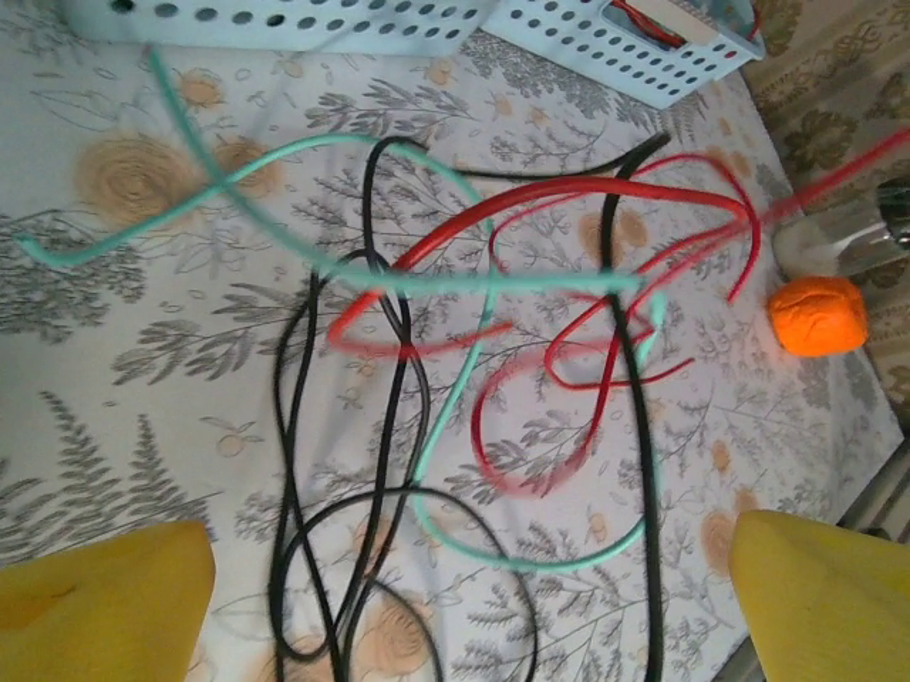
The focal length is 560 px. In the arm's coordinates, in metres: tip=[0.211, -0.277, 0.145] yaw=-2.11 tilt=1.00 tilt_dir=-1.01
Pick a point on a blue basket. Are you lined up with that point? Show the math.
Blue basket: pixel (589, 36)
Going straight down, the gripper lands at: (256, 562)
Gap right in the image ≈ 0.159 m
Gap up in the image ≈ 0.319 m
Image right, in the arm's axes = (cos(yaw), sin(yaw)) = (cos(-2.11), sin(-2.11)) = (-0.513, -0.858)
Image up, in the arm's axes = (-sin(yaw), cos(yaw)) = (0.858, -0.513)
Move = gap right · image right + gap up · image up = 0.159 · (-0.513, -0.858) + 0.319 · (0.858, -0.513) = (0.192, -0.300) m
Goal = tip + move = (0.211, -0.277) + (0.192, -0.300) = (0.403, -0.577) m
Distance to move = √(0.192² + (-0.300)²) = 0.356 m
Lined up (within 0.02 m)? 0.356 ≥ 0.02, so no
